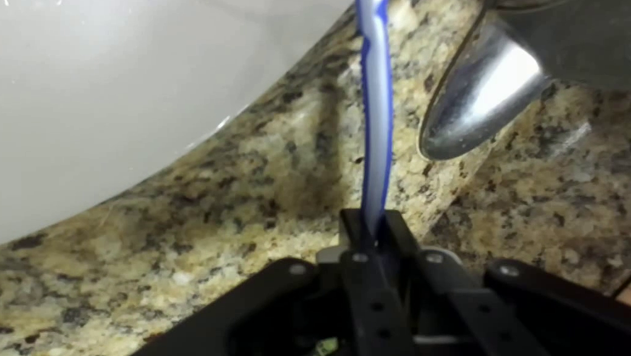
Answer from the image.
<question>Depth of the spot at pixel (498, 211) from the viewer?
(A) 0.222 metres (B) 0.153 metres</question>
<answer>A</answer>
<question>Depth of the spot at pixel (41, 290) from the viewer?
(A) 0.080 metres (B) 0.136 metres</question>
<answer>B</answer>
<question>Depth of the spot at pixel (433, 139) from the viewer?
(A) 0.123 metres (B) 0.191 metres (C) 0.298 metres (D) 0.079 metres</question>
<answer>B</answer>
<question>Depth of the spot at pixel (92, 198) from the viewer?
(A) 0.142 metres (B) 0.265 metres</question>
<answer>A</answer>
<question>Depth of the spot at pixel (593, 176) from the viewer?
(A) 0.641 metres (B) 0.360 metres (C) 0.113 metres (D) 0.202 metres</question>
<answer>D</answer>
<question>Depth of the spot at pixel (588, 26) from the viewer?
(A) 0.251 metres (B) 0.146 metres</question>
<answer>B</answer>
